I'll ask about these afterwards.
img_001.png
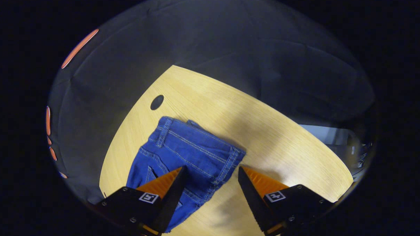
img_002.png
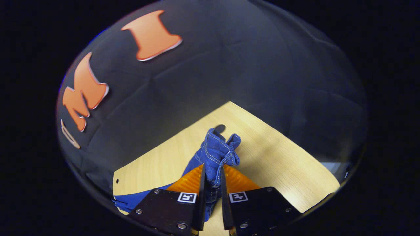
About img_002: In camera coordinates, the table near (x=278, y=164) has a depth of 0.203 m.
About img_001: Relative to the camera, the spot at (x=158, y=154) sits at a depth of 0.163 m.
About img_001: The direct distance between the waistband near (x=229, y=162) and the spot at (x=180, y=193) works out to 0.078 m.
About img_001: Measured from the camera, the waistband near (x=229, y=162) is 0.129 m away.
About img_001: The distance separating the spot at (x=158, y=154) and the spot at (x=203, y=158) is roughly 0.082 m.
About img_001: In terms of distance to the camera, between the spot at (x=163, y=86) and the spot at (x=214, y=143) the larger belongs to the spot at (x=163, y=86).
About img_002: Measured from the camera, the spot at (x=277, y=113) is 0.519 m away.
